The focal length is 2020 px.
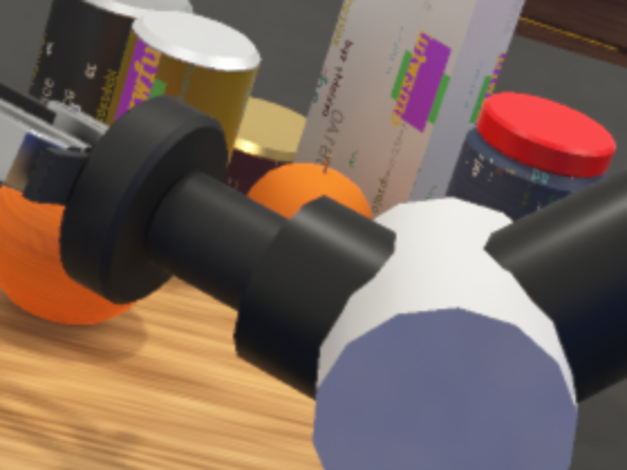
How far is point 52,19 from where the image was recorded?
1072mm

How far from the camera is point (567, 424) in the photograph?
70.3cm

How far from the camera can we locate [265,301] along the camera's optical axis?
741 millimetres

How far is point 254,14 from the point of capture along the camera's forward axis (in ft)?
4.86

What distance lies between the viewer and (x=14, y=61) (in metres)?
1.25

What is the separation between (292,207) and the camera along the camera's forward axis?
1.02 meters

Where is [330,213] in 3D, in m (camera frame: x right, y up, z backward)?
(0.006, 0.008, -0.754)

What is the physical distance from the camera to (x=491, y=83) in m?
1.07

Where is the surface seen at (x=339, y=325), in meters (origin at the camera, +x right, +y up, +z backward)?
(0.009, -0.032, -0.722)

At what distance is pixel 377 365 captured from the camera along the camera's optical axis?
0.70m

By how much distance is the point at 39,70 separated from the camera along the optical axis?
3.555 ft
